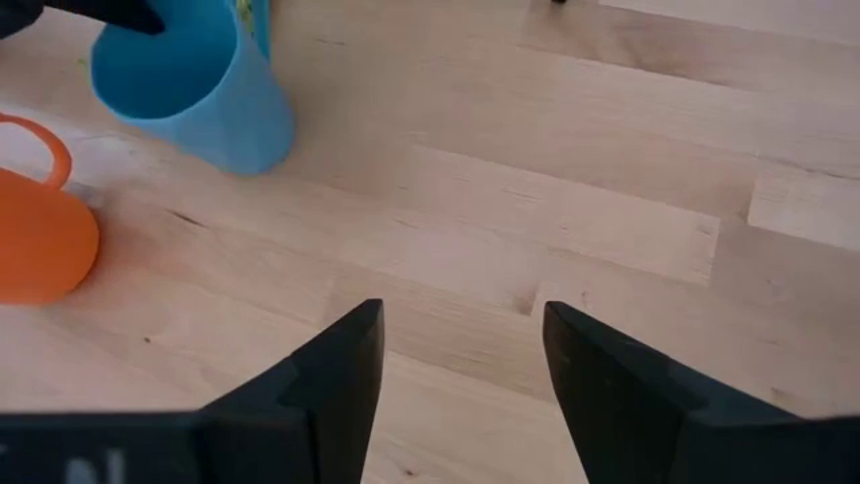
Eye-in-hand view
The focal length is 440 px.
Considering the blue mug near <183, 81> and the handle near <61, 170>, the object farther from the gripper's fingertips is the handle.
The sideways direction that takes the gripper toward the orange mug near <49, 229> is left.
